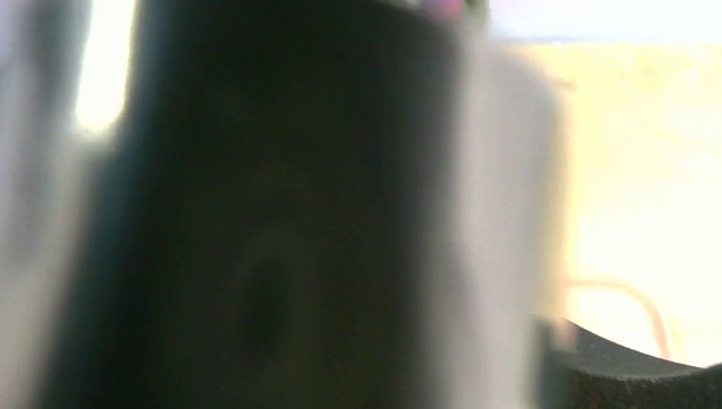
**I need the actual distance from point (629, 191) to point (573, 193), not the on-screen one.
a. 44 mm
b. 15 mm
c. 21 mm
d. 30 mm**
a

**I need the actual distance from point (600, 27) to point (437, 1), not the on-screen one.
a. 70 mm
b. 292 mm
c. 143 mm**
b

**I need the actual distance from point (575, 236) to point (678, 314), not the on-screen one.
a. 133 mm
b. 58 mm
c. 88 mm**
c

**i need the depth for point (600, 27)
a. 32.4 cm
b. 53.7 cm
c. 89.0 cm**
b

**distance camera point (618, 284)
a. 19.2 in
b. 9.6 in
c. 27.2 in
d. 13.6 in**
d

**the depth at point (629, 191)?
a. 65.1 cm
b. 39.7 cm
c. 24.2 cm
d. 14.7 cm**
b

